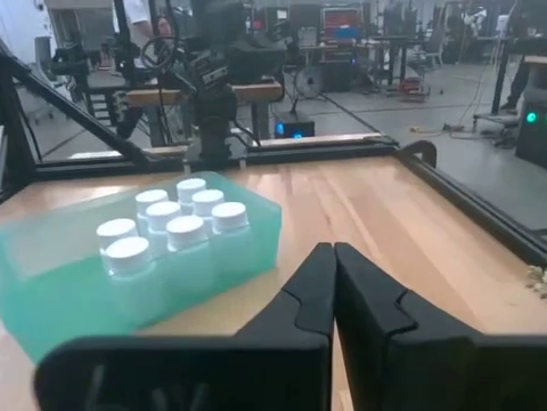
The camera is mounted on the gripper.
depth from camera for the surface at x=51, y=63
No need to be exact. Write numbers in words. one thousand nine hundred twenty-five millimetres
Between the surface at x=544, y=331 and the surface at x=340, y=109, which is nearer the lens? the surface at x=544, y=331
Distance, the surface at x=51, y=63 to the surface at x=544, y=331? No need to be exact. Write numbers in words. two thousand two hundred fifty-four millimetres
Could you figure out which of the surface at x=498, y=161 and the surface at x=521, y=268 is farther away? the surface at x=498, y=161
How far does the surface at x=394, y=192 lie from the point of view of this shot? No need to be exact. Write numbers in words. five hundred ninety-six millimetres
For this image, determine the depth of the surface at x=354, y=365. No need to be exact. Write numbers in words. eighty-four millimetres
